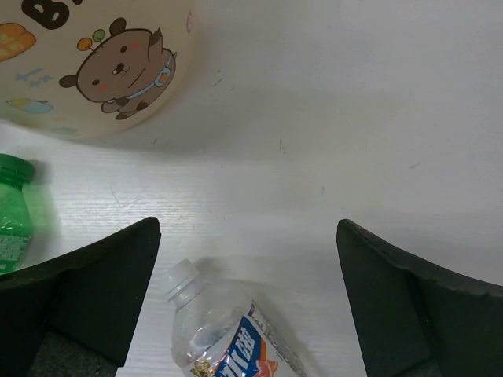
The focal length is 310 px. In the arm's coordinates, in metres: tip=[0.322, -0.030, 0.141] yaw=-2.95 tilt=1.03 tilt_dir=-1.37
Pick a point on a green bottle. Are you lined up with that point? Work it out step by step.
Green bottle: at (16, 170)
Spot straight below the gripper: (255, 230)
Offset right in the image ≈ -0.202 m
Offset up in the image ≈ 0.048 m
Image right, in the arm's axes = (cos(yaw), sin(yaw)) = (cos(-2.95), sin(-2.95)) = (-0.982, -0.190)
Image up, in the arm's axes = (-sin(yaw), cos(yaw)) = (0.190, -0.982)
Move = offset right · image right + offset up · image up = -0.202 · (-0.982, -0.190) + 0.048 · (0.190, -0.982) = (0.207, -0.009) m
Target = tip + move = (0.322, -0.030) + (0.207, -0.009) = (0.529, -0.039) m
Distance to move = √(0.207² + (-0.009)²) = 0.207 m
Lined up (within 0.02 m)? 0.207 ≥ 0.02, so no
